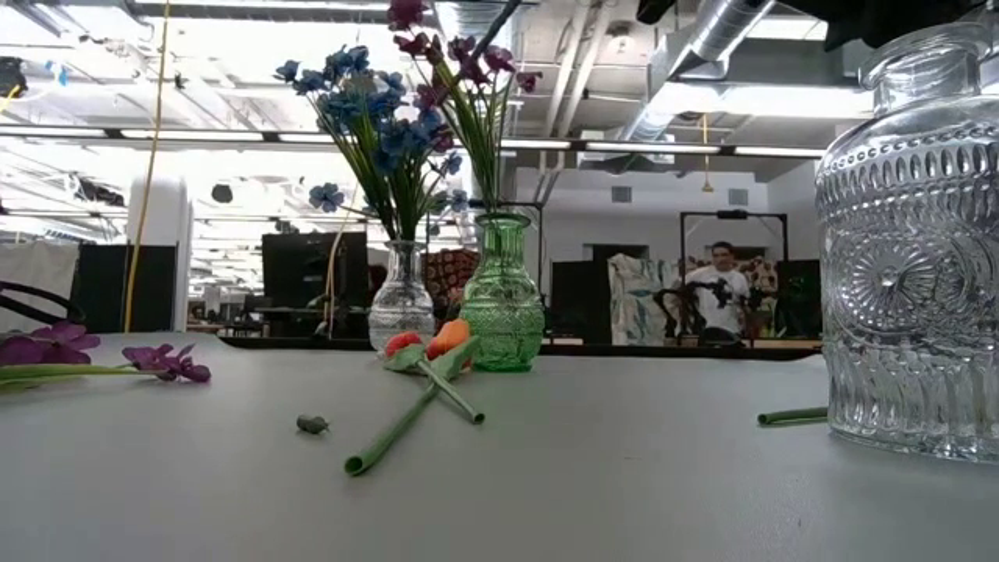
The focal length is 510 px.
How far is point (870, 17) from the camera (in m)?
0.349
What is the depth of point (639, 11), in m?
0.420
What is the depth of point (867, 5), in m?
0.350
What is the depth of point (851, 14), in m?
0.361
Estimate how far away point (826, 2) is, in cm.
36.1
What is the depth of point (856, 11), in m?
0.357
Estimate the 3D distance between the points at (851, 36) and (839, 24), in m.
0.016
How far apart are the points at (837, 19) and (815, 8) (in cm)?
2.0
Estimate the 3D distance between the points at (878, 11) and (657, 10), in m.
0.150
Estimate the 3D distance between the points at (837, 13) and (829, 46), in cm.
2.2
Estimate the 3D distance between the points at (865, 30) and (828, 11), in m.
0.030
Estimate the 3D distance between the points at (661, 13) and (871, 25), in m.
0.148
